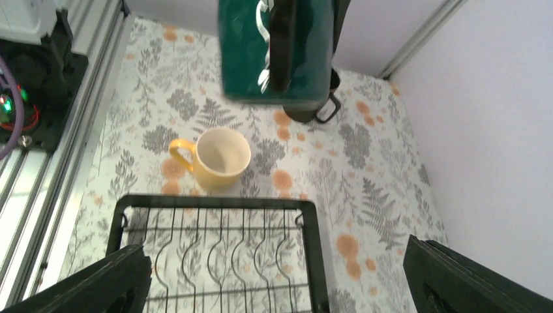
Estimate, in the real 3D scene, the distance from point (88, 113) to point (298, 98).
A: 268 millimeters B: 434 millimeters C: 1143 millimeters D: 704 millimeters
B
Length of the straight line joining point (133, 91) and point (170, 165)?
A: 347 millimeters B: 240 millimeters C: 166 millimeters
C
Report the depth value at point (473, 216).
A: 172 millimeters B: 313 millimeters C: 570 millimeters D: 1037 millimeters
C
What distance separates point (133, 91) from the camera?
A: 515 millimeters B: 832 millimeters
A
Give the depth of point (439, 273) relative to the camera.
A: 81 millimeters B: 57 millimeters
A
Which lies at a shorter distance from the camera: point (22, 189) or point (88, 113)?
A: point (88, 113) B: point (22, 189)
B
